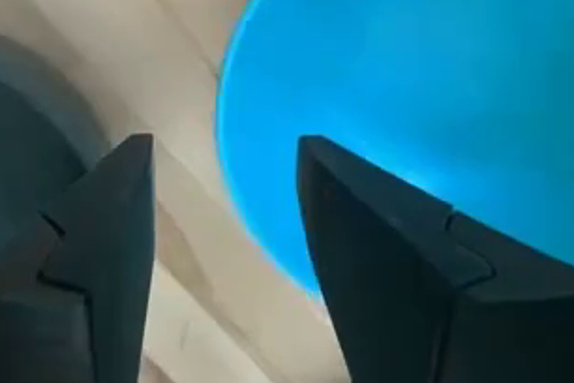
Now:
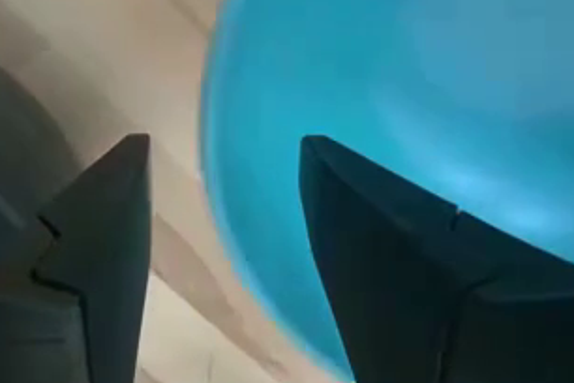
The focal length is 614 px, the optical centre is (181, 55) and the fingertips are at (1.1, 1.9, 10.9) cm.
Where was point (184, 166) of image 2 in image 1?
[182, 159]
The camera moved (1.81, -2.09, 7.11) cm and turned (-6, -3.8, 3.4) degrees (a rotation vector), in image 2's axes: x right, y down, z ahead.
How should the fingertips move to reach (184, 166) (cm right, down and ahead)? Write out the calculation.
Same point in image 1: (182, 159)
Lens distortion: small
Without the rotation = (182, 159) rotated by (6, 3.8, -3.4) degrees = (227, 93)
Disparity in y = 93 - 166 = -73 px
Pixels from centre = 93 - 55 = 38 px
Depth = (focal length * move down - pixels from centre * move ahead) / disparity = (614 * (-2.09) - 38 * 7.11) / (-73) = (-1283.26 - 270.18) / (-73) = -1553.44 / (-73) = 21.3 cm
Right of the camera = (x - centre x) * depth / focal length = (184 - 181) * 21.3 / 614 = 0.1 cm
Down from the camera = (y - centre y) * depth / focal length = (166 - 55) * 21.3 / 614 = 3.9 cm
From the fingertips = (right, down, depth) - fingertips = (0.1, 3.9, 21.3) - (1.1, 1.9, 10.9) = (-1.0, 2.0, 10.4) cm
Is that point where the fingertips would close? no
